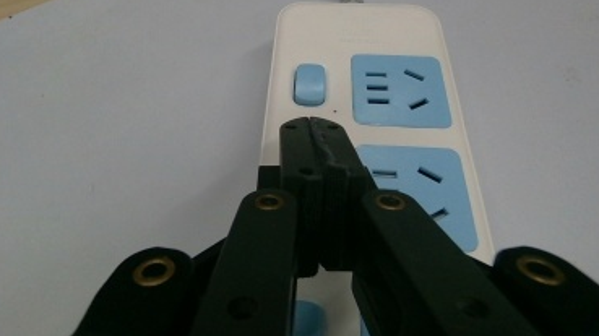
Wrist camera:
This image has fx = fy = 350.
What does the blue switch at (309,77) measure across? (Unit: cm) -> about 1.1 cm
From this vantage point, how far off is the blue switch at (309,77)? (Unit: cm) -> about 13.2 cm
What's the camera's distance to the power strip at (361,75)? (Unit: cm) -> about 13.5 cm
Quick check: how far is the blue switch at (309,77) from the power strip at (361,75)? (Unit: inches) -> about 0.8 in
